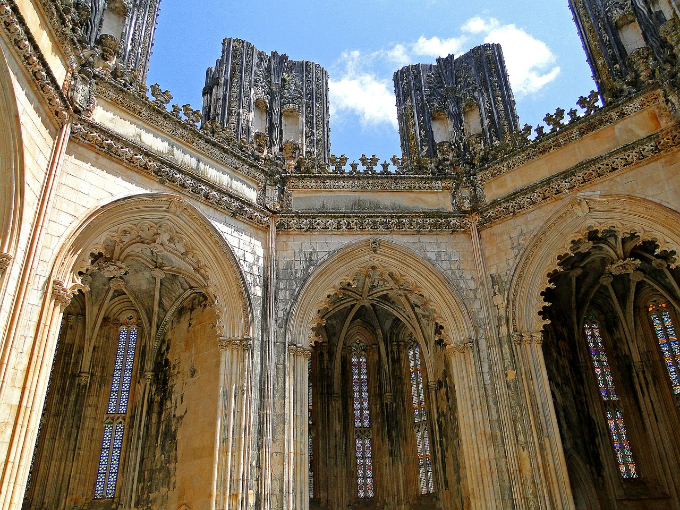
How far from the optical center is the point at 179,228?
42.2 feet

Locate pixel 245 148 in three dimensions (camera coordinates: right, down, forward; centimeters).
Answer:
(-242, -274, 1483)

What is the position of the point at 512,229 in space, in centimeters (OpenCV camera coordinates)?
(426, -62, 1427)

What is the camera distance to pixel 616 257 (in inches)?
631

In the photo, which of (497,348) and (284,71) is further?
(284,71)

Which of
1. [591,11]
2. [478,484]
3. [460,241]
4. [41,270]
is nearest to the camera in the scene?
[41,270]

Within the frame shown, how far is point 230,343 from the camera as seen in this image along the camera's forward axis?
12.6 metres

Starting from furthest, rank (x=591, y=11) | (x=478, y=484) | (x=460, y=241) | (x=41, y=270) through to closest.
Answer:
(x=591, y=11)
(x=460, y=241)
(x=478, y=484)
(x=41, y=270)

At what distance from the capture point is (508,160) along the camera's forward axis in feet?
49.2

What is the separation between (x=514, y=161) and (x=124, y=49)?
1091cm

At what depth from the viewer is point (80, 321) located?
16.8 metres

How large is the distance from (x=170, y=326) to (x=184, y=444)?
3.77 metres

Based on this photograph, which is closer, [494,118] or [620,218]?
[620,218]

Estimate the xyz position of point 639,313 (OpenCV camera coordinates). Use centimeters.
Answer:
(949, 186, 1827)

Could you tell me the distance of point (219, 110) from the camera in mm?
18328

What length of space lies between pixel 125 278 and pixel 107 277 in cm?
58

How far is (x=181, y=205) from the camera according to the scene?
1277 centimetres

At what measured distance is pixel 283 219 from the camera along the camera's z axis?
14.7m

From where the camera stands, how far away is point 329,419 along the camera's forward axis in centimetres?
1806

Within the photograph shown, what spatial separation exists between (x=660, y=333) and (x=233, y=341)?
13296mm

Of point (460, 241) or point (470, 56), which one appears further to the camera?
point (470, 56)

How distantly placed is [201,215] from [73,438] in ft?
24.2

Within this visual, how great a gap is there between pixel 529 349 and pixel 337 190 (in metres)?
6.32
